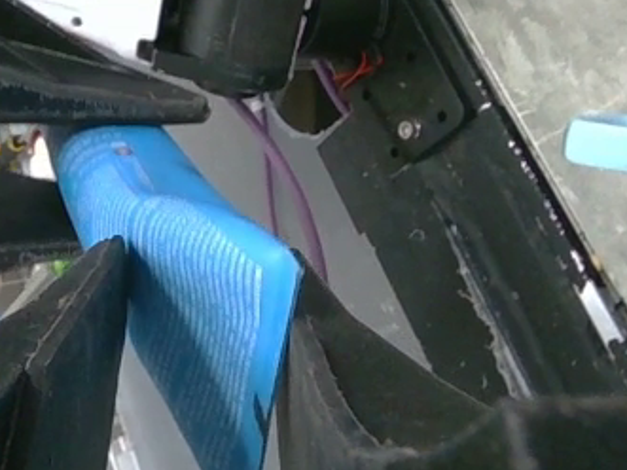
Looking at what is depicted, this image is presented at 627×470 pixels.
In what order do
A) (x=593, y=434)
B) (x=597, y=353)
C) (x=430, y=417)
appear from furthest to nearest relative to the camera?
(x=597, y=353), (x=430, y=417), (x=593, y=434)

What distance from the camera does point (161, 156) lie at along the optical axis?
17.4 cm

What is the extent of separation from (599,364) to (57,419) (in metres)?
0.388

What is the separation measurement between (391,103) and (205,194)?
0.347 metres

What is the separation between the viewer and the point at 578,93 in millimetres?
417

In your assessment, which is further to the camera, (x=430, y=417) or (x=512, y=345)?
(x=512, y=345)

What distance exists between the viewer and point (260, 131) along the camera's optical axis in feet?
1.898

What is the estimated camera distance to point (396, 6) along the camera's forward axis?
1.553ft

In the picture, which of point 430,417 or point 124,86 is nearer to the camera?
point 430,417

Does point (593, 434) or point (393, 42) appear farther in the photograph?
point (393, 42)

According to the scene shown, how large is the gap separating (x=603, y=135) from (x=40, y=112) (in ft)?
0.603

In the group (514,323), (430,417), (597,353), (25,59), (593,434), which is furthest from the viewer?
(514,323)

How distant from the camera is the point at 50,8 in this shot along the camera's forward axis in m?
0.393

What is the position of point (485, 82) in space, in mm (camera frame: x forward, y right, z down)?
(453, 93, -84)

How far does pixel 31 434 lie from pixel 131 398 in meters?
0.723

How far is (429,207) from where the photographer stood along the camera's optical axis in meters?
0.487

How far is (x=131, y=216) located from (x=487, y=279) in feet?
1.139

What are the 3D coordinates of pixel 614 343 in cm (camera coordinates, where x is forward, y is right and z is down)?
(42.3, 14.5, 5.1)

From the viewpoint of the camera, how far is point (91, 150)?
176mm

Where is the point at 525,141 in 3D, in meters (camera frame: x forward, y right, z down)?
(0.447, 0.111, -0.051)

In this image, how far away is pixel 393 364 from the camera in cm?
9.2

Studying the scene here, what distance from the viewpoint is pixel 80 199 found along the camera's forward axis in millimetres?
170

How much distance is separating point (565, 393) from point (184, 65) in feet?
0.844
